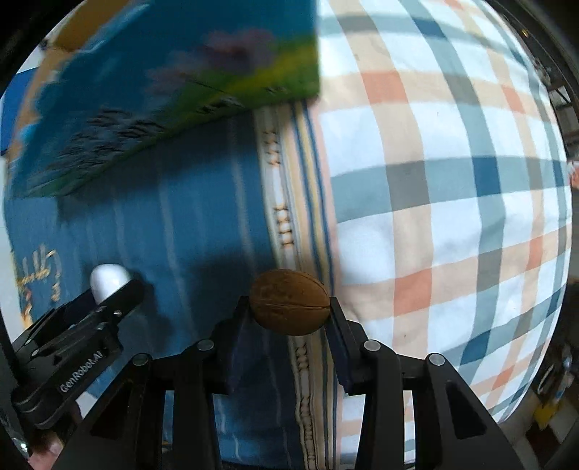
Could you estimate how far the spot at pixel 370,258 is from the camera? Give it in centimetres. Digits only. 13.0
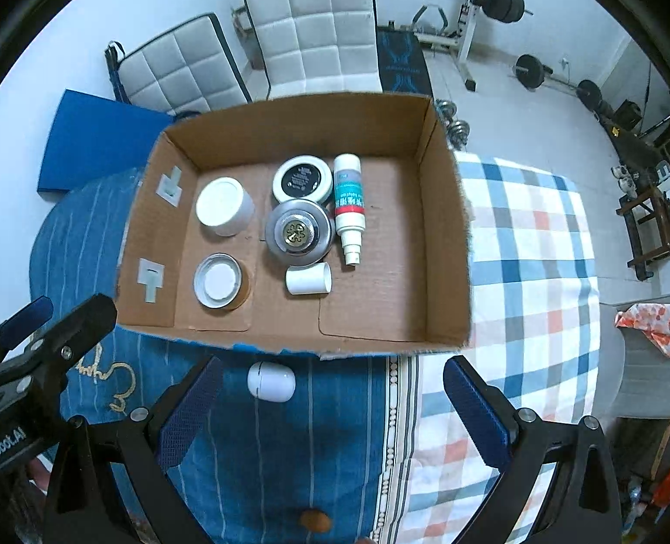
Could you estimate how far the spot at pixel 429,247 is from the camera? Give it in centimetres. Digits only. 27.4
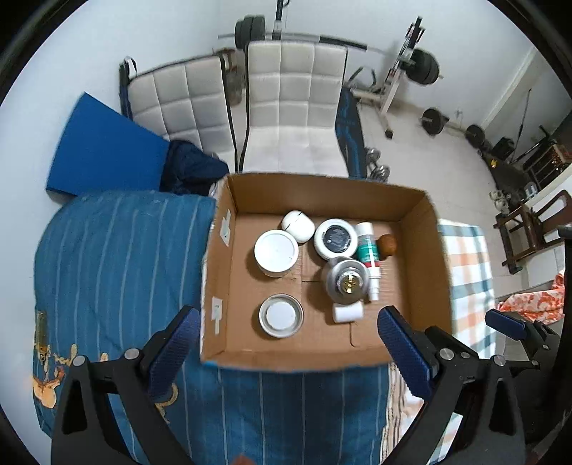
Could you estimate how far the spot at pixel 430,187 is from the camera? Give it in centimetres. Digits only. 135.9
